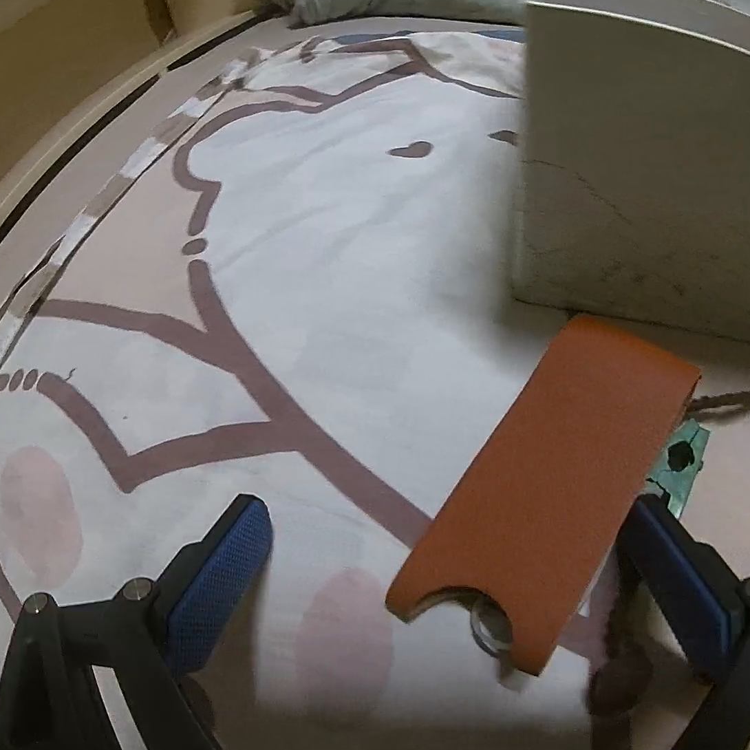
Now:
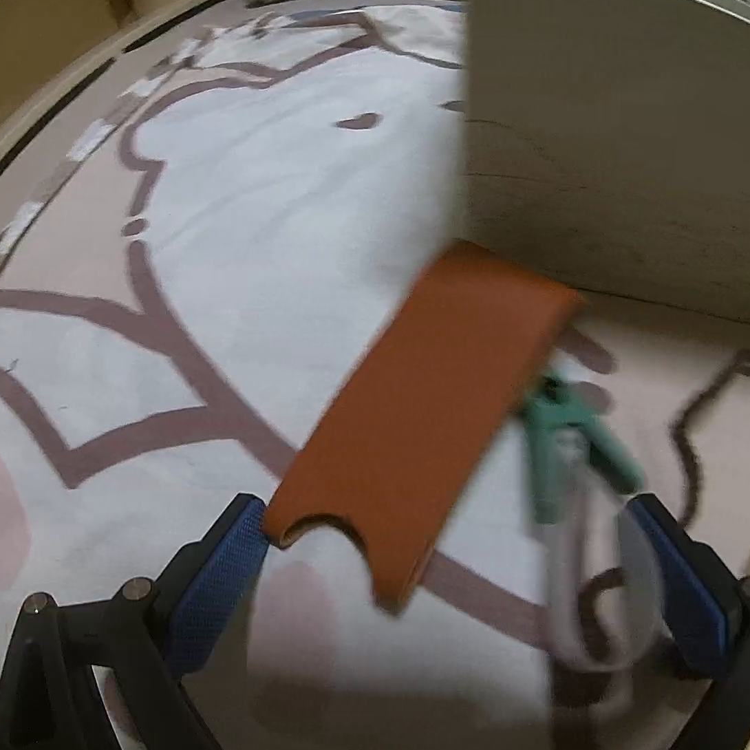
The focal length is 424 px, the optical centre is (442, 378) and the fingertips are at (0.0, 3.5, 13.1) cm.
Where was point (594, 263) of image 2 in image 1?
[638, 295]
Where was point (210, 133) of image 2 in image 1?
[264, 156]
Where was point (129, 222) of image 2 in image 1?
[188, 241]
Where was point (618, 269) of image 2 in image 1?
[661, 300]
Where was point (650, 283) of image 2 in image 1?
[690, 313]
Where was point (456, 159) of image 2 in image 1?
[509, 192]
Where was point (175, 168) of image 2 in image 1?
[231, 190]
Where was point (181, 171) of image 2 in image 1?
[237, 193]
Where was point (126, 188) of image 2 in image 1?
[183, 208]
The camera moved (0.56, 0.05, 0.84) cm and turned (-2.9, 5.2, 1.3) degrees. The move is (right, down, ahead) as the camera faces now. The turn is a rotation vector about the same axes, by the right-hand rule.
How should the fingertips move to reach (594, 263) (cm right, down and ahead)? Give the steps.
Match in image 1: (638, 295)
Lens distortion: too large to triangulate
Estimated depth ≈ 13.9 cm
Right of the camera ≈ 5.4 cm
Down from the camera ≈ -4.1 cm
From the fingertips = (right, down, depth) - fingertips = (5.4, -4.1, 13.9) - (0.0, 3.5, 13.1) = (5.4, -7.6, 0.8) cm
Would the fingertips close on that exact spot? no
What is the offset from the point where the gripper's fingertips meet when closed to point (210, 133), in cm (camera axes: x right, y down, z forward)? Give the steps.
Match in image 1: (264, 156)
Lens distortion: too large to triangulate
Estimated depth ≈ 18.8 cm
Right of the camera ≈ -13.4 cm
Down from the camera ≈ -14.2 cm
From the fingertips = (right, down, depth) - fingertips = (-13.4, -14.2, 18.8) - (0.0, 3.5, 13.1) = (-13.4, -17.7, 5.7) cm
Would the fingertips close on that exact spot? no
